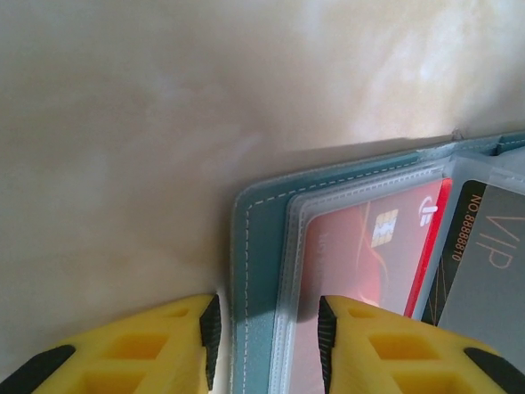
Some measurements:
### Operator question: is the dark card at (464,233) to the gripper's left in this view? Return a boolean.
False

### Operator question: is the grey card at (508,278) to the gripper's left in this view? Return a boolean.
False

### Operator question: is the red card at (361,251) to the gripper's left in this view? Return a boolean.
False

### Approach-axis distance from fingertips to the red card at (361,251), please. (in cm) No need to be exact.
About 1 centimeter.

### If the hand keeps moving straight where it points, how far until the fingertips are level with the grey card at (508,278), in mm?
About 13 millimeters.

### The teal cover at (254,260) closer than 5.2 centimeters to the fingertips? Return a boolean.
True

